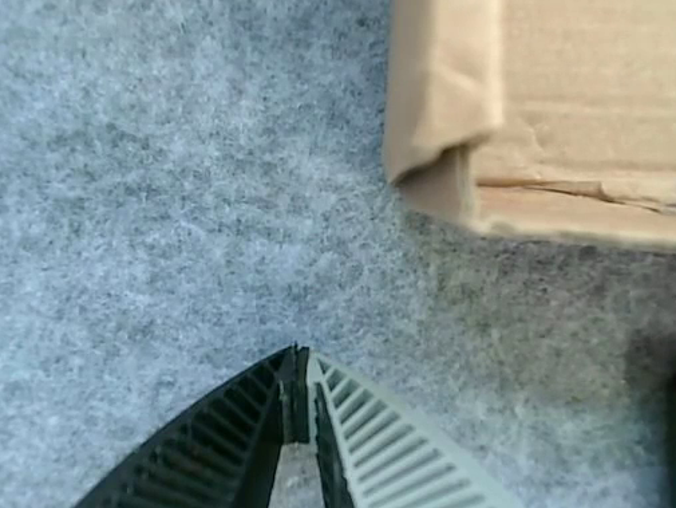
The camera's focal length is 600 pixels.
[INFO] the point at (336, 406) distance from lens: 0.103 m
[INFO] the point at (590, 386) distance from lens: 0.119 m
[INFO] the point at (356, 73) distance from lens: 0.115 m
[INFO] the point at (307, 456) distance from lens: 0.121 m
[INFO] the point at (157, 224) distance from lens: 0.118 m
